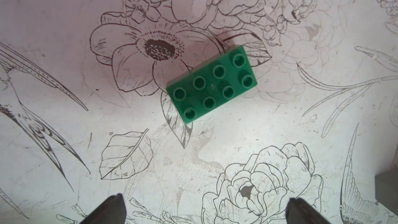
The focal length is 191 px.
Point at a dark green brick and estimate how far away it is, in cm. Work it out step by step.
Pixel: (211, 83)
Opposite edges: (173, 105), (250, 64)
Apparent size = sqrt((250 - 173)^2 + (105 - 64)^2) = 87 px
Real size: about 6.3 cm
Depth = focal length * real size / apparent size = 191 * 6.3 / 87 = 13.8 cm
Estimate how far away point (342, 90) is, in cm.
18.0
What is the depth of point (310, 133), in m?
0.19
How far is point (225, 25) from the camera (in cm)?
15.0
